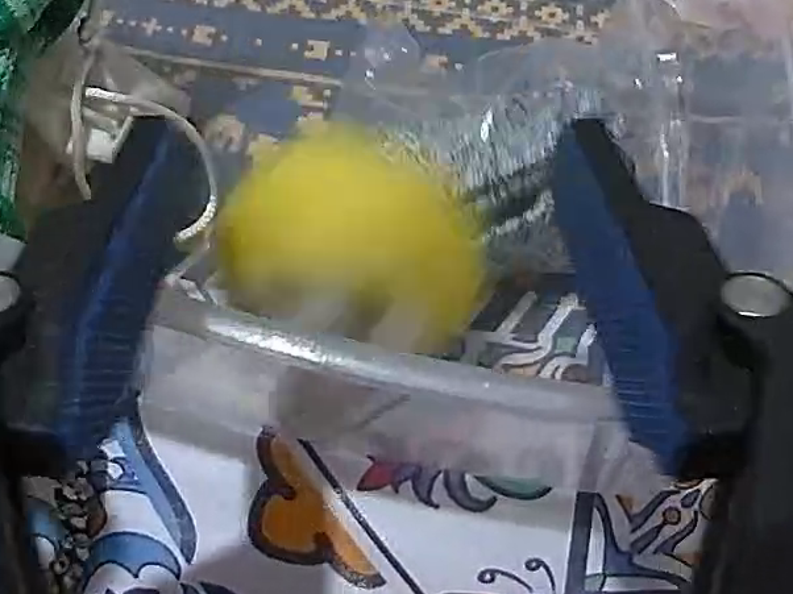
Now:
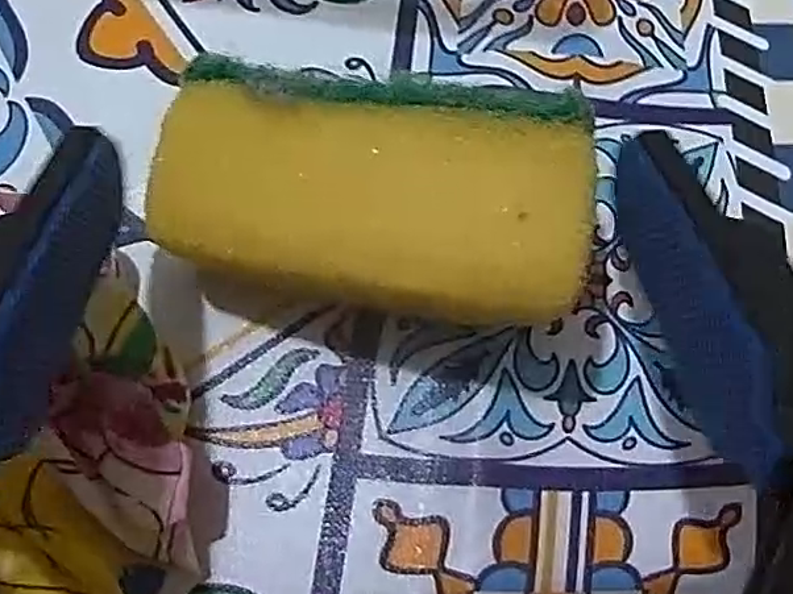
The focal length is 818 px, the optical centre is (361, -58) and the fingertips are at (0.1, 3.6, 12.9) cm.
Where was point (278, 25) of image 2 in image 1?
[459, 524]
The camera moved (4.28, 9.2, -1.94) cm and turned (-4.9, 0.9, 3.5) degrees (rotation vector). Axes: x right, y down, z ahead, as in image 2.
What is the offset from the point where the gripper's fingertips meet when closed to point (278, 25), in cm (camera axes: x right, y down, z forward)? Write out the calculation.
Same point in image 1: (459, 524)
Lens distortion: too large to triangulate
Estimated depth ≈ 16.9 cm
Right of the camera = (x - centre x) * depth / focal length = (278 - 361) * 16.9 / 818 = -1.7 cm
Down from the camera = (y - centre y) * depth / focal length = (25 - (-58)) * 16.9 / 818 = 1.7 cm
Offset = (right, down, depth) - fingertips = (-1.7, 1.7, 16.9) - (0.1, 3.6, 12.9) = (-1.8, -1.9, 4.0) cm
If I closed now, would that point be between the fingertips? no
